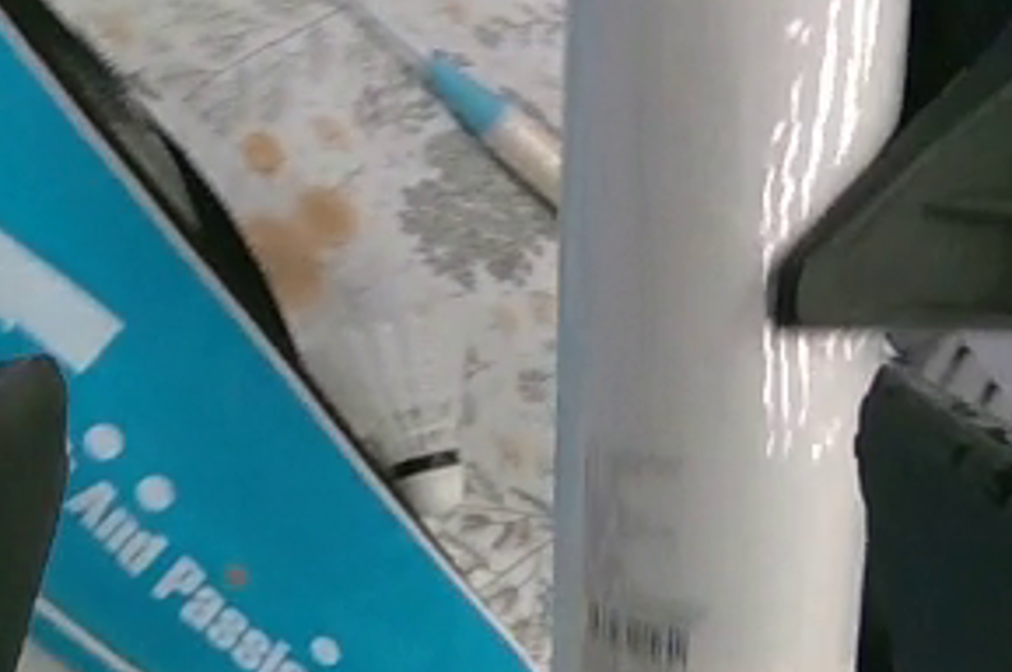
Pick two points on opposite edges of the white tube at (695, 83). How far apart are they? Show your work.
Actual size ≈ 6.1 cm
Endpoints: (570, 74), (898, 98)
Apparent size = √((898 - 570)² + (98 - 74)²) = 329 px
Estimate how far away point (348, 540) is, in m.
0.48
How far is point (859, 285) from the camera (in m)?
0.25
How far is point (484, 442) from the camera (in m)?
0.58
